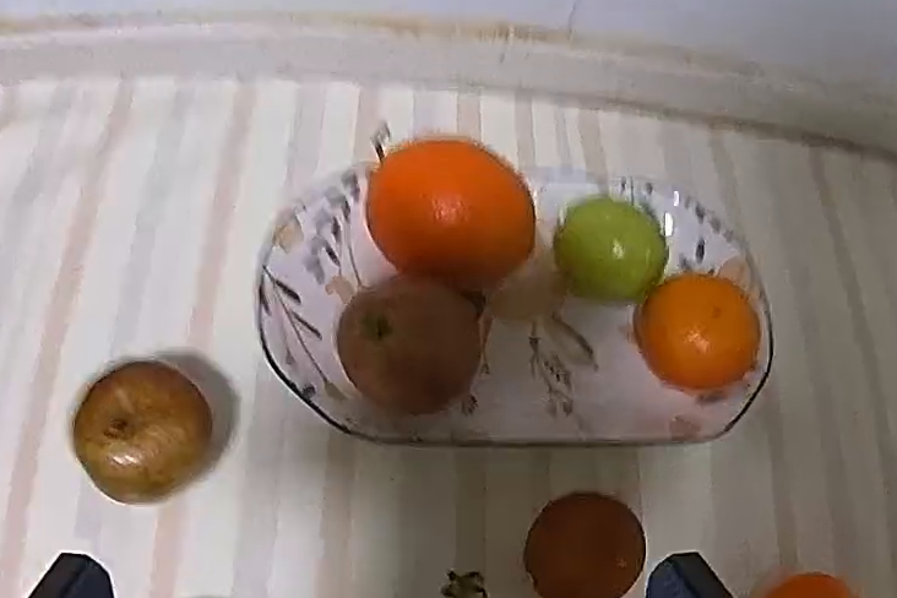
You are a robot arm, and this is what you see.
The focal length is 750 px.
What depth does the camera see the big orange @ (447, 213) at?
Somewhere near 337 mm.
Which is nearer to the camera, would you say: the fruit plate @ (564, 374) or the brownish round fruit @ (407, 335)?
Going with the brownish round fruit.
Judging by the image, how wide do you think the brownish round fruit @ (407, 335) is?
roughly 64 mm
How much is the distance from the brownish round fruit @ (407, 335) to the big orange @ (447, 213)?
Roughly 64 mm.
